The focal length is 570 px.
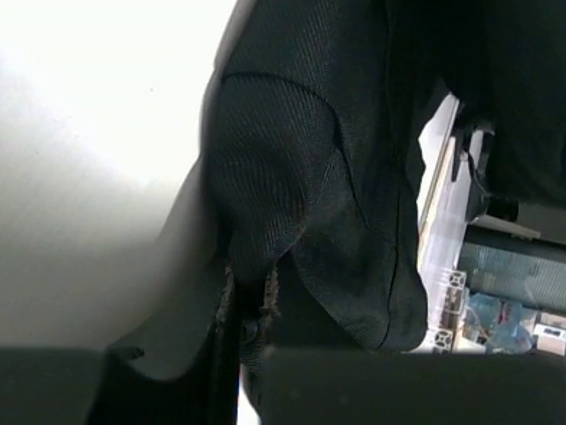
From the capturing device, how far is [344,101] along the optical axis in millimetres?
154

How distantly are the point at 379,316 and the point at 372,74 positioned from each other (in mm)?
84

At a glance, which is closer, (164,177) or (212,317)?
(212,317)

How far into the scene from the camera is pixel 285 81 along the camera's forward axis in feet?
0.445

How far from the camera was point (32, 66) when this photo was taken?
0.076 meters

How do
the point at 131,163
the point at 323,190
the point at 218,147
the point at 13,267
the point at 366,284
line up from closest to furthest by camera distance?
the point at 13,267
the point at 131,163
the point at 218,147
the point at 323,190
the point at 366,284

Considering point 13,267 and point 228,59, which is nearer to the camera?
point 13,267

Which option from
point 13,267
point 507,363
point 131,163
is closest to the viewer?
point 507,363

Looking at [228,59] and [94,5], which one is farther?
[228,59]

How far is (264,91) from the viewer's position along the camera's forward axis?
0.436 ft

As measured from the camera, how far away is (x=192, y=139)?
120 millimetres

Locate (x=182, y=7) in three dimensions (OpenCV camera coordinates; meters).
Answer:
(-0.019, -0.039, 0.107)

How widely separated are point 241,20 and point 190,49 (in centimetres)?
2.4

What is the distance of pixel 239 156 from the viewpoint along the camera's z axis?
13.2 centimetres

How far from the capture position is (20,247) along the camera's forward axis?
0.082 meters

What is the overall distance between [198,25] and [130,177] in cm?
3.5

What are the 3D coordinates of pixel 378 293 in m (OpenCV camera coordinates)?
(0.032, 0.027, 0.194)

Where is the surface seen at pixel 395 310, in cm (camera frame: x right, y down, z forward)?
(4.1, 3.6, 20.9)

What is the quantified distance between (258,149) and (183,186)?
0.022m

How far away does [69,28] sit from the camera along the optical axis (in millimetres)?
81

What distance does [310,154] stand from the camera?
0.465 feet
